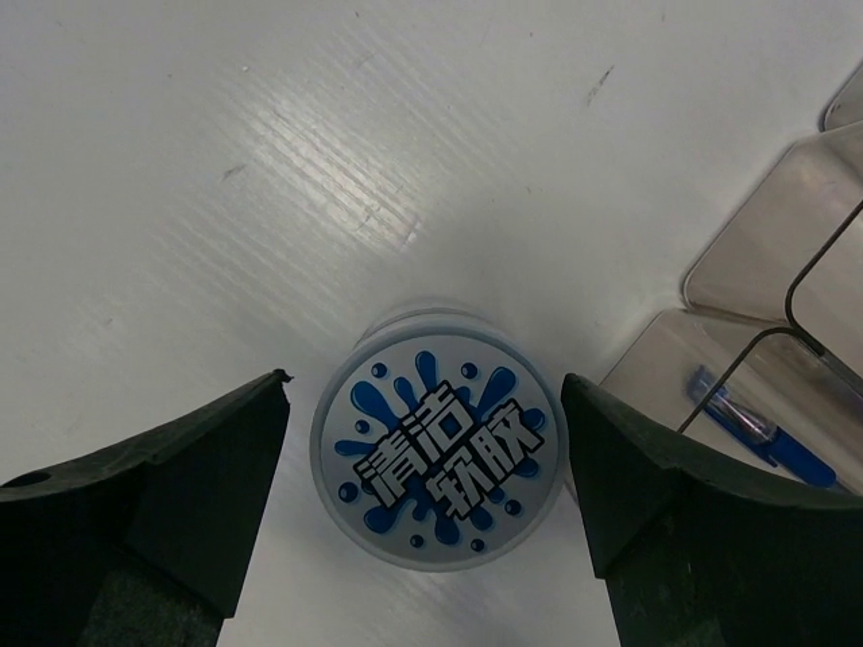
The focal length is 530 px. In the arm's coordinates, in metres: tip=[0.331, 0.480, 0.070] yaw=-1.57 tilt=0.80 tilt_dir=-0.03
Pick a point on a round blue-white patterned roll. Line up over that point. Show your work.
Round blue-white patterned roll: pixel (440, 458)
Going straight down, the gripper lands at: (422, 387)
Gap right in the image ≈ 0.005 m
Gap up in the image ≈ -0.013 m
Image right, in the arm's axes = (cos(yaw), sin(yaw)) = (cos(-1.57), sin(-1.57)) = (0.001, -1.000)
Image up, in the arm's axes = (-sin(yaw), cos(yaw)) = (1.000, 0.001)
Move = gap right × image right + gap up × image up = 0.005 × (0.001, -1.000) + (-0.013) × (1.000, 0.001) = (-0.013, -0.005) m
Target = tip + move = (0.331, 0.480) + (-0.013, -0.005) = (0.318, 0.475) m
Length of the move = √((-0.013)² + (-0.005)²) = 0.014 m
Already lined up (within 0.02 m)? 0.014 < 0.02, so yes
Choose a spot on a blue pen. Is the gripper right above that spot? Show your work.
Blue pen: pixel (758, 427)
Going straight down, the gripper lands at: (422, 387)
Gap right in the image ≈ 0.125 m
Gap up in the image ≈ -0.024 m
Image right, in the arm's axes = (cos(yaw), sin(yaw)) = (cos(-1.57), sin(-1.57)) = (0.001, -1.000)
Image up, in the arm's axes = (-sin(yaw), cos(yaw)) = (1.000, 0.001)
Move = gap right × image right + gap up × image up = 0.125 × (0.001, -1.000) + (-0.024) × (1.000, 0.001) = (-0.024, -0.125) m
Target = tip + move = (0.331, 0.480) + (-0.024, -0.125) = (0.307, 0.355) m
Length of the move = √((-0.024)² + (-0.125)²) = 0.127 m
Lined up (within 0.02 m)? 0.127 ≥ 0.02, so no
